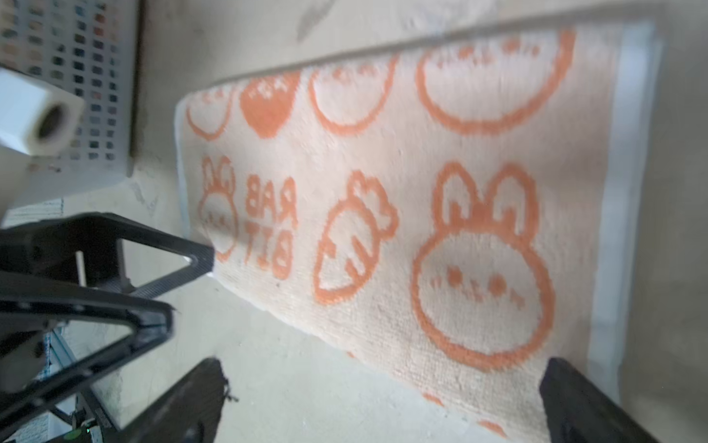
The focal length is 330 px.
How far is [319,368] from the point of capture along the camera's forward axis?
0.622 ft

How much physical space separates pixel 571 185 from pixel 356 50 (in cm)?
11.4

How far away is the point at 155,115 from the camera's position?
32.1 centimetres

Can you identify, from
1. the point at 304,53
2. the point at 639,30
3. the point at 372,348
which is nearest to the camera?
the point at 639,30

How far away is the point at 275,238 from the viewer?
0.612 ft

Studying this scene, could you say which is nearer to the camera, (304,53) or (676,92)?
(676,92)

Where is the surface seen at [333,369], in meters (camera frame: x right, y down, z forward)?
(-0.010, 0.072, 0.182)

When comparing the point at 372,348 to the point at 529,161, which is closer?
the point at 529,161

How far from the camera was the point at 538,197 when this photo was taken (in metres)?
0.099

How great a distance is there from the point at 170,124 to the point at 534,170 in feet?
0.993

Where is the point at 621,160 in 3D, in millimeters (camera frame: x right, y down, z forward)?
(76, -16, 86)

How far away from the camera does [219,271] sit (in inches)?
9.45

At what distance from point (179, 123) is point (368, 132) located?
17.2 centimetres

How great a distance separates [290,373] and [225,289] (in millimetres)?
81

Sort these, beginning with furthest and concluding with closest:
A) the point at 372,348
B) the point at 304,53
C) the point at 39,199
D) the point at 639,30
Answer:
the point at 39,199, the point at 304,53, the point at 372,348, the point at 639,30

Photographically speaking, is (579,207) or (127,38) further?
(127,38)

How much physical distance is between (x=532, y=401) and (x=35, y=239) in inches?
9.55

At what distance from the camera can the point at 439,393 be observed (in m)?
0.132

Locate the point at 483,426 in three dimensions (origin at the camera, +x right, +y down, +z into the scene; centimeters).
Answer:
(4.9, 7.2, 12.6)

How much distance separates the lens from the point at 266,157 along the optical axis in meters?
0.184

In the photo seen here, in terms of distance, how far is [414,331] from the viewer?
0.433 feet

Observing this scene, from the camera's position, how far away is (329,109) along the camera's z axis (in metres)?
0.148

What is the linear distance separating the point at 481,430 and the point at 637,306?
0.072m
